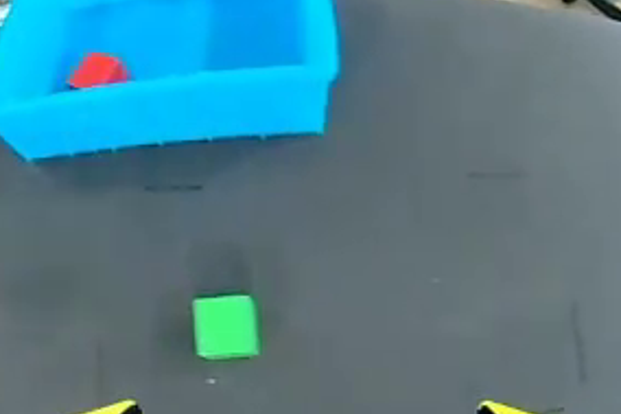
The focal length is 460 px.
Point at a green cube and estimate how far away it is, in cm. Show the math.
Position in the image: (226, 318)
Edges: (226, 296), (226, 358)
Span in the image = 358 - 296 = 62 px
Physical span ≈ 3.1 cm
Distance from the camera = focal length · physical span / span in the image = 460 · 3.1 / 62 = 23.0 cm
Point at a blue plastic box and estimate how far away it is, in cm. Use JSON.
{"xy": [215, 9], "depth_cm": 32.4}
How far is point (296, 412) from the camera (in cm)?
24.4
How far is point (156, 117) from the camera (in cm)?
25.4
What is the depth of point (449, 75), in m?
0.319
